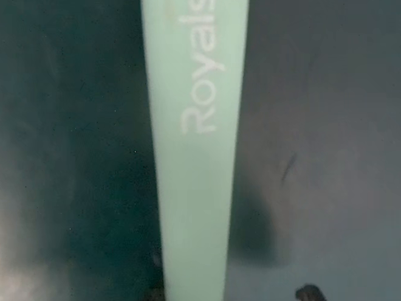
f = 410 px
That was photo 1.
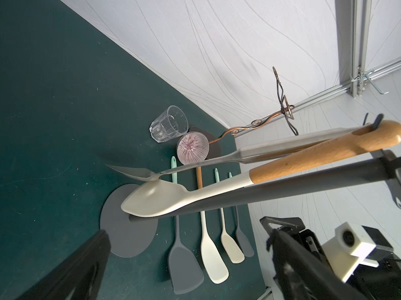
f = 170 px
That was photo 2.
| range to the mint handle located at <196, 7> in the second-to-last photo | 6.3 centimetres |
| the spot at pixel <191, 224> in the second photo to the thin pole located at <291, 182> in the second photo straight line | 38.5 centimetres |
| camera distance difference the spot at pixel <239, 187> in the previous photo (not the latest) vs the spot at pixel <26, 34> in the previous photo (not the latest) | 2.3 centimetres |
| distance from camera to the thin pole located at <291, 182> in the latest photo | 19.0 centimetres |
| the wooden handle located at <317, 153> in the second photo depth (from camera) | 16.3 centimetres |
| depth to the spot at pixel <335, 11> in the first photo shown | 8.3 centimetres |
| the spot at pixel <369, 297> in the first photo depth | 12.2 centimetres |
